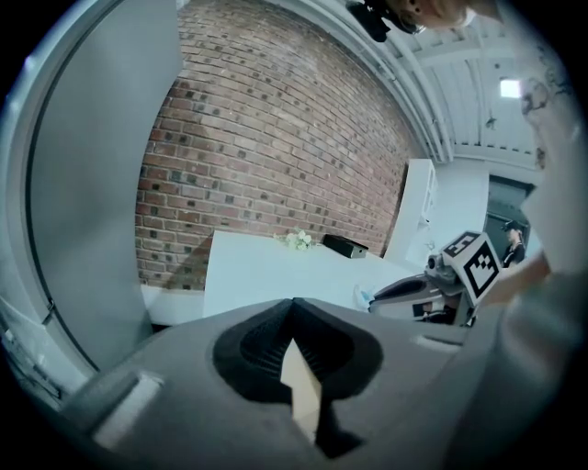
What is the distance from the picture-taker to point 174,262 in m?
0.584

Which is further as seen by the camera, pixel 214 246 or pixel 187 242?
pixel 187 242

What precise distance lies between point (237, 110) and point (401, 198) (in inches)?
76.01

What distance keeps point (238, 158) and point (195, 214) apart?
0.346 m

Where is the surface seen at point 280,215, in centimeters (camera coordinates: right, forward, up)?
(-9.2, 80.8, 11.0)

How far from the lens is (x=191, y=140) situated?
0.475 meters

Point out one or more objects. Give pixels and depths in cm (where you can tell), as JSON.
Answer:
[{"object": "tan board", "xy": [301, 391]}, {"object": "black box", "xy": [344, 245], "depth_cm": 86.4}, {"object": "white counter", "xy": [261, 275], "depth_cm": 39.5}, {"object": "brick wall", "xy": [277, 138], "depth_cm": 65.8}]

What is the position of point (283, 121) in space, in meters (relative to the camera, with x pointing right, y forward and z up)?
(-0.071, 0.641, 0.621)

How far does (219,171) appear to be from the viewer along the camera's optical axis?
58.2 cm

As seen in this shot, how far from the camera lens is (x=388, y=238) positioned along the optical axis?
1.594 meters

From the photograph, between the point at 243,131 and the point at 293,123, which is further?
the point at 293,123

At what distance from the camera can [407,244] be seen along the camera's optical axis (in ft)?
4.305

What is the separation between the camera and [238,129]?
0.558m

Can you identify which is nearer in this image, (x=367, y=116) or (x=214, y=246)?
(x=214, y=246)

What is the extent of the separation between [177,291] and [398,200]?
7.426ft

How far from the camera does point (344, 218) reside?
42.31 inches

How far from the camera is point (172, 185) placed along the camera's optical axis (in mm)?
494

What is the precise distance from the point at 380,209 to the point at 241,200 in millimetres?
1344
